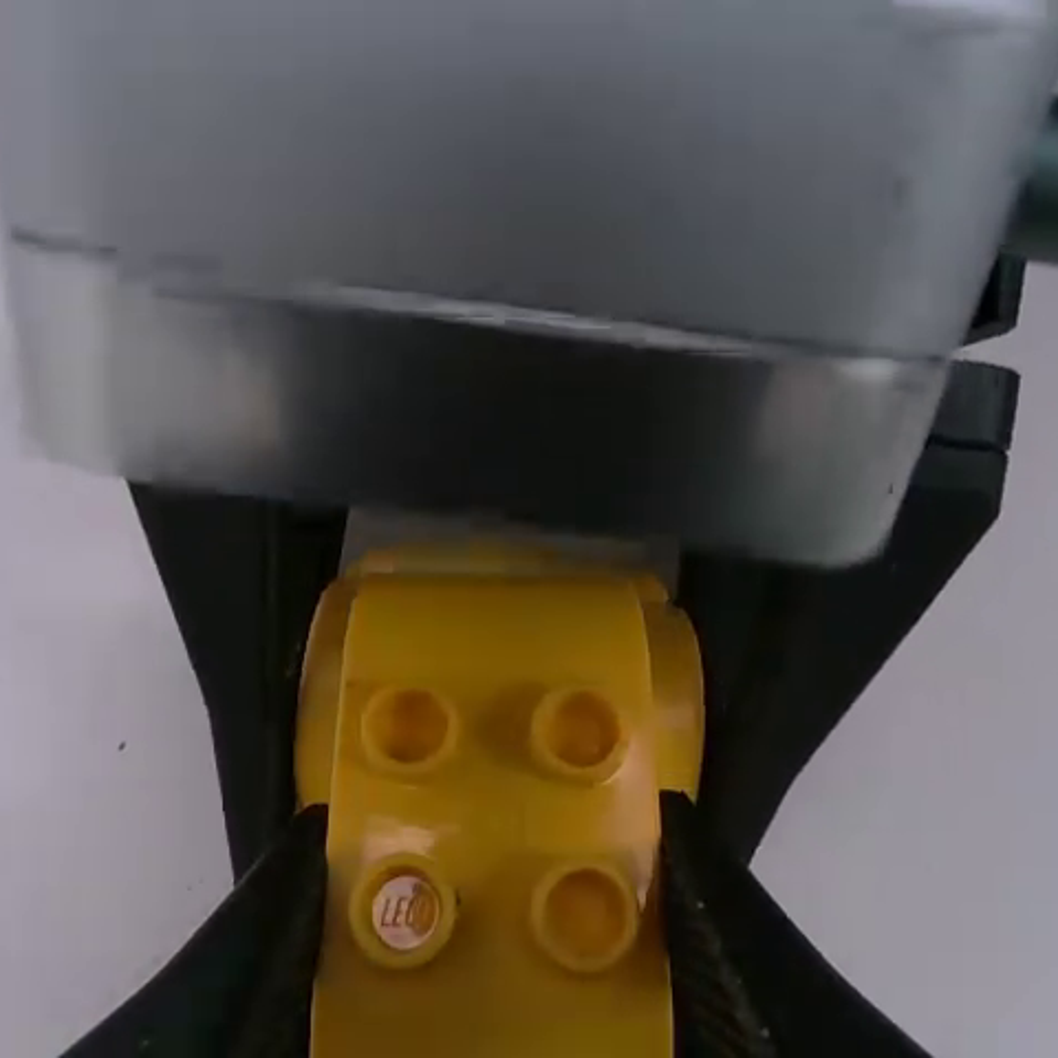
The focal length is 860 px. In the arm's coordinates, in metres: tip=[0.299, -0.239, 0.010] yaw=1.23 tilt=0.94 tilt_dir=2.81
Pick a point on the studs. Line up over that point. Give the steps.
Studs: at (578, 735)
Where the gripper would land: (492, 849)
Error right in the image ≈ 0.009 m
Error up in the image ≈ 0.008 m
Image right, in the arm's axes = (cos(yaw), sin(yaw)) = (cos(1.23), sin(1.23)) = (0.334, 0.942)
Image up, in the arm's axes = (-sin(yaw), cos(yaw)) = (-0.942, 0.334)
Move = error right * image right + error up * image up = 0.009 * (0.334, 0.942) + 0.008 * (-0.942, 0.334) = (-0.005, 0.011) m
New position = tip + move = (0.299, -0.239) + (-0.005, 0.011) = (0.294, -0.228) m
Distance to move = sqrt((-0.005)^2 + 0.011^2) = 0.012 m
Lined up before moving (within 0.02 m)? 0.012 < 0.02, so yes
